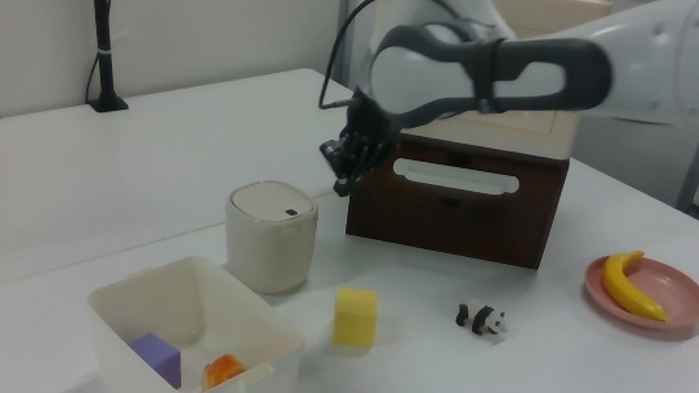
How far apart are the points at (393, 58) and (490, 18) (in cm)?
13.2
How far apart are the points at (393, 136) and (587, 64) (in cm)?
35.1
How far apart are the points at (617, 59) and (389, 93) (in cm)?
22.4
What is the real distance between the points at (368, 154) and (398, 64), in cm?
27.3
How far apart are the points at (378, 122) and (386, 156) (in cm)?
10.9
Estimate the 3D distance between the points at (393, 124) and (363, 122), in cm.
3.7
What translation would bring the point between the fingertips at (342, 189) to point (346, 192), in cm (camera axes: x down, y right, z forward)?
0.5, 0.5, -1.2
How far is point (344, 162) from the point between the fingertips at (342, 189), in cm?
5.1
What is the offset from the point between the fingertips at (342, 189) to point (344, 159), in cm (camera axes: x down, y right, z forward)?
-3.6, 0.3, -4.2
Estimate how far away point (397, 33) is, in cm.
79.7
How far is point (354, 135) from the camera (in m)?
1.00
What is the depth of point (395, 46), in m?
0.79
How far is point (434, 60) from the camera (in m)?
0.76
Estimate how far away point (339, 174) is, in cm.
104.7
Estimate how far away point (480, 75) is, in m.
0.74
